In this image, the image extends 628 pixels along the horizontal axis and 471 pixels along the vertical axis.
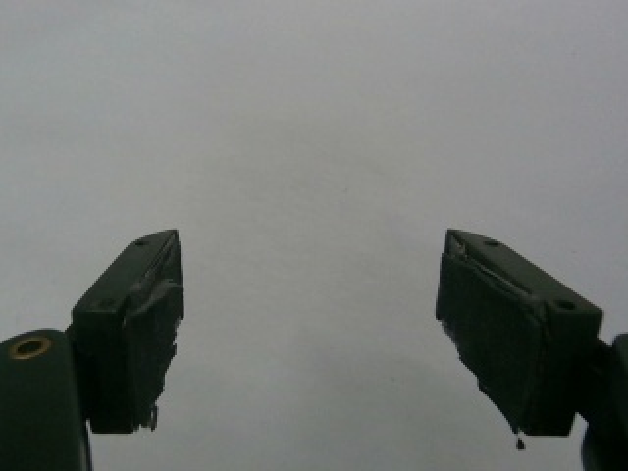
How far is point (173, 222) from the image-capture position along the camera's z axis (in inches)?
6.90

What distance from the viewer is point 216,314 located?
0.157m

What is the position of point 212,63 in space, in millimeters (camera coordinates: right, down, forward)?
(-53, -90, 218)

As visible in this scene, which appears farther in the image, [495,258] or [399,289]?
[399,289]

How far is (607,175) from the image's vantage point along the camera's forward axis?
189 millimetres

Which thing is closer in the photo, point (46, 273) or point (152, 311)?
point (152, 311)

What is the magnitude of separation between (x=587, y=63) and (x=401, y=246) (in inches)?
5.49

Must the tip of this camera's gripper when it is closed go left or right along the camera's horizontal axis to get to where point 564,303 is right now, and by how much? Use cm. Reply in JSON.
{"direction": "right", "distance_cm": 4.1}

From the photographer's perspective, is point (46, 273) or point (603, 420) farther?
point (46, 273)

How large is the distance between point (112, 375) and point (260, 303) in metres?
0.092

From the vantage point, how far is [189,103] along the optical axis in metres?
0.206

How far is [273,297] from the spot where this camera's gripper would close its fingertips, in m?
0.053

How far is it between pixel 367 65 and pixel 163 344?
0.180 m

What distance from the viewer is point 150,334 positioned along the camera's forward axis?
0.255 feet

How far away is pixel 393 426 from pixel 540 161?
0.128 m

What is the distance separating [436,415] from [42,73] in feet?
0.814

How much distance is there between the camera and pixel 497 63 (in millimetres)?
219

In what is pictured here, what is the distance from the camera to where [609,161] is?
19.2 centimetres

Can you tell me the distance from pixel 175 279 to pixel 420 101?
0.510 feet

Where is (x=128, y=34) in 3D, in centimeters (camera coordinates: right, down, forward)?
(-10.5, -11.4, 23.0)

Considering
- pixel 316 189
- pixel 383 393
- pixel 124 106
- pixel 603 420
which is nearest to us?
pixel 603 420

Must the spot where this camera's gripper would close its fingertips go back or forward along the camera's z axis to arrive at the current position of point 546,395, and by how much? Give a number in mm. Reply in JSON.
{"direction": "back", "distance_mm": 44}

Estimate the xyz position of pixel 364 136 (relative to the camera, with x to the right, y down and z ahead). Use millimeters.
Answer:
(22, -45, 197)

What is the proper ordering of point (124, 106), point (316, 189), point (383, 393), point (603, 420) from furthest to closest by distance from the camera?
point (124, 106) > point (316, 189) > point (383, 393) > point (603, 420)

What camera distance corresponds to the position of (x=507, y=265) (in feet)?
0.266

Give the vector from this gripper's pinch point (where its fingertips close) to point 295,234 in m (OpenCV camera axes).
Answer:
(-0.006, -0.007, 0.061)

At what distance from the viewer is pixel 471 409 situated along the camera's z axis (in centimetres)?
14.5
